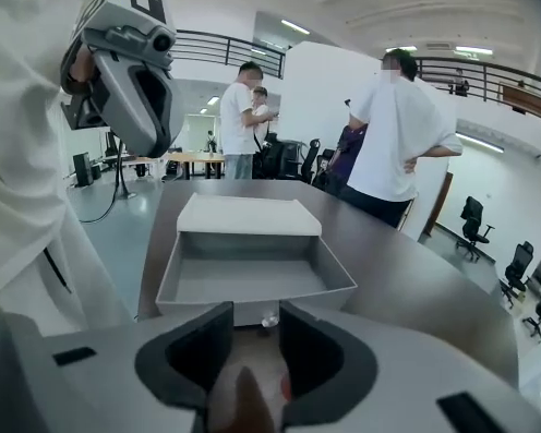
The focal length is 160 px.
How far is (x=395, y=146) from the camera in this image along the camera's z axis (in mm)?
647

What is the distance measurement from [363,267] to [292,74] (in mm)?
4628

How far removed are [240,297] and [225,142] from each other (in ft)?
4.839

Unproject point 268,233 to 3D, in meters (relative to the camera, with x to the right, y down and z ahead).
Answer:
(-0.003, 0.029, 0.274)

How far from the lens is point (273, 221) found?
0.980ft

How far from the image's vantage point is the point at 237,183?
79.9cm

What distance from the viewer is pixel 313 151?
2684 mm

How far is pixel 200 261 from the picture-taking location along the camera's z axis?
26.4 cm

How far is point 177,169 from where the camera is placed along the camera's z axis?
351.0cm

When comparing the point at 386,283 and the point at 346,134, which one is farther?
the point at 346,134

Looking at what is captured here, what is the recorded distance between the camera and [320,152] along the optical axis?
2.937 meters

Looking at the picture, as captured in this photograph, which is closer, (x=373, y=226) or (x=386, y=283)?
(x=386, y=283)

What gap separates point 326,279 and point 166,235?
1.121ft

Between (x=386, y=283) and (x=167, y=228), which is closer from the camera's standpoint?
(x=386, y=283)

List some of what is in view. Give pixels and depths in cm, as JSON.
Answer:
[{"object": "drawer", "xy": [254, 271], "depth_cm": 27.0}, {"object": "knob", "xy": [271, 321], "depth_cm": 16.7}]

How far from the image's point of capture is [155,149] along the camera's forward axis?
9.5cm

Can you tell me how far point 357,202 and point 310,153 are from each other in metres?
2.166

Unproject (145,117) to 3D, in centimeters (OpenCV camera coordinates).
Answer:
(-8.5, -7.1, 8.7)
